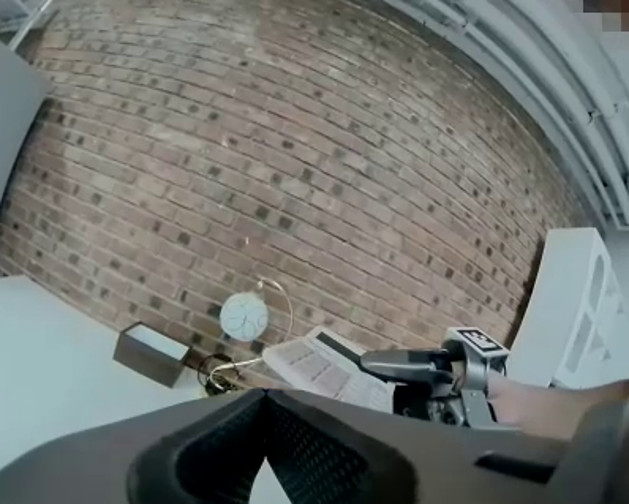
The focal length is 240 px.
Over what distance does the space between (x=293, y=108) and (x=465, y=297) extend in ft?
3.246

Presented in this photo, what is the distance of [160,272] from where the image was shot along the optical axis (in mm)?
665

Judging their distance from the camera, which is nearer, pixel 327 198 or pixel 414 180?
pixel 327 198

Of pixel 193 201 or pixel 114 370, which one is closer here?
pixel 114 370

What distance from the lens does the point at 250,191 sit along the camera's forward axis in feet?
2.421

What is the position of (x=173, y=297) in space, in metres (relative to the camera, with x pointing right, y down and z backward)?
(-0.456, 0.147, -0.674)

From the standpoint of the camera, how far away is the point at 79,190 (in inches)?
23.09

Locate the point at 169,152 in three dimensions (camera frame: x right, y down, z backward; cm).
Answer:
(-46.4, -34.5, -67.3)

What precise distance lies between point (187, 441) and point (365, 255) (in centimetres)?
81.3

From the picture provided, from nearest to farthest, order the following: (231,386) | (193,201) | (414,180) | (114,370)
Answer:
(114,370), (231,386), (193,201), (414,180)

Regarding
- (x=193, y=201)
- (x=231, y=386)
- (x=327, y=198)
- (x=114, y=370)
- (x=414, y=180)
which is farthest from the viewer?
(x=414, y=180)

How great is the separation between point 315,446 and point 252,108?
0.899m

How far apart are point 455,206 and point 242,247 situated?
0.840 metres

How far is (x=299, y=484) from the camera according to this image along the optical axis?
69mm

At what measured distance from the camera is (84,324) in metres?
0.535

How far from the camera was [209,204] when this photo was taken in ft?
2.316

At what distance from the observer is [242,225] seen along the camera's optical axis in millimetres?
732

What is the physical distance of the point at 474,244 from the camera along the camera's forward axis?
37.63 inches

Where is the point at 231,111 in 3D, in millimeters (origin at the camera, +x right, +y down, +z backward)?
(-262, -487, -722)

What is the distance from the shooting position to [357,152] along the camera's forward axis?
826mm

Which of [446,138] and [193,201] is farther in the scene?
[446,138]

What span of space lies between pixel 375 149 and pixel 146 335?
1.013 meters

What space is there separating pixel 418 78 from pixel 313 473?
1.255 meters
